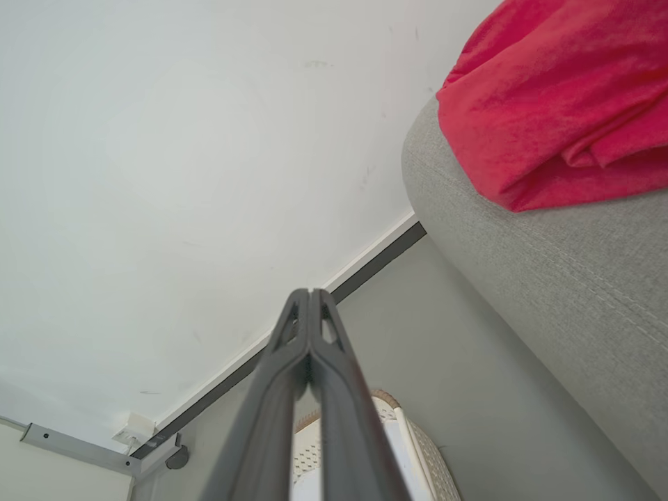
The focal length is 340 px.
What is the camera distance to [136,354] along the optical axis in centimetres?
83.2

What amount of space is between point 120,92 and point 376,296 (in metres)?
0.637

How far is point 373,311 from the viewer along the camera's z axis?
2.544 ft

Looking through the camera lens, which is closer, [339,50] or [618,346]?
[618,346]

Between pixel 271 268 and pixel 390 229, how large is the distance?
288mm

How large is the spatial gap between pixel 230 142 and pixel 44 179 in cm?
35.1

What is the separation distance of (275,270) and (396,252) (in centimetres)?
28.8

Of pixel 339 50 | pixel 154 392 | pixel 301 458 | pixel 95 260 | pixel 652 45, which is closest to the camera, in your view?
pixel 652 45

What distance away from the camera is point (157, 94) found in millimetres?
571

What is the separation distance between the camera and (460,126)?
0.849ft

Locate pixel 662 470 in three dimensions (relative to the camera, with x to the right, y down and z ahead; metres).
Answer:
(0.184, 0.122, 0.179)

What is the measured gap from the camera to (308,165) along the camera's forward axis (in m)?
0.680

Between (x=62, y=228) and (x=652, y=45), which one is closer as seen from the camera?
(x=652, y=45)

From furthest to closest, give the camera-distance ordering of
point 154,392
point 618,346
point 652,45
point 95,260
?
point 154,392 > point 95,260 > point 618,346 > point 652,45

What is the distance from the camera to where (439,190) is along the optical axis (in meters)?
0.356

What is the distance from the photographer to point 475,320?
59.5 cm

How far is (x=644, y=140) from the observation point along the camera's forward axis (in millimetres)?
166

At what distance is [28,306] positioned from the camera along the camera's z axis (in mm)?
709

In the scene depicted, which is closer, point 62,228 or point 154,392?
point 62,228

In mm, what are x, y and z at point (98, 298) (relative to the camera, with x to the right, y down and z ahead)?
(-541, 108, 734)

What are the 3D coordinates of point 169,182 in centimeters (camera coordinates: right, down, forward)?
(-31.8, -13.0, 64.3)

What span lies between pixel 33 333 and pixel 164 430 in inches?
18.34

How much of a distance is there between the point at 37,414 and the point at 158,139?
2.977ft
